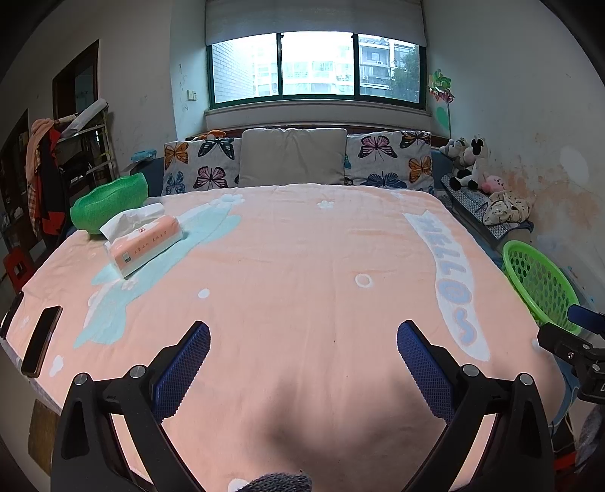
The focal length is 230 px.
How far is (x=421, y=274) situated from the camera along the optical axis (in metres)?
0.328

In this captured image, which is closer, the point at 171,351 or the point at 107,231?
the point at 171,351

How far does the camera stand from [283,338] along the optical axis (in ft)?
0.817

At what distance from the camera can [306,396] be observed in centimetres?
19.1

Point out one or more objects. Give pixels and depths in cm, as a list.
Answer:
- green foam bowl [109, 203]: 41.0 cm
- pink tissue pack [145, 242]: 36.2 cm

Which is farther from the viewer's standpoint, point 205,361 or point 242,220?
point 242,220

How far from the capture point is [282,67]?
158.0 centimetres

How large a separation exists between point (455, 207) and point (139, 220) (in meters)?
1.566

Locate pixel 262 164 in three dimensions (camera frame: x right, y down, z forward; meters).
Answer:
(-0.212, -0.508, 1.182)

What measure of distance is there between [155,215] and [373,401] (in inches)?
19.01

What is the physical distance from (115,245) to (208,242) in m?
0.188

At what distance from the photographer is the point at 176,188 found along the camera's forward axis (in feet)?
3.949

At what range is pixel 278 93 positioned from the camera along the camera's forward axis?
1732 mm

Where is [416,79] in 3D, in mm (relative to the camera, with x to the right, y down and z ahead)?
(1090, -1690, 1522)

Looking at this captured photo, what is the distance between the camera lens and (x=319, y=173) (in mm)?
1175

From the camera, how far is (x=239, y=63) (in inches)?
61.09

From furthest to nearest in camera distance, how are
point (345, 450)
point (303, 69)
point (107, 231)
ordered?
1. point (303, 69)
2. point (107, 231)
3. point (345, 450)

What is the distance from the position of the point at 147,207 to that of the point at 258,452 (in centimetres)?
46.9
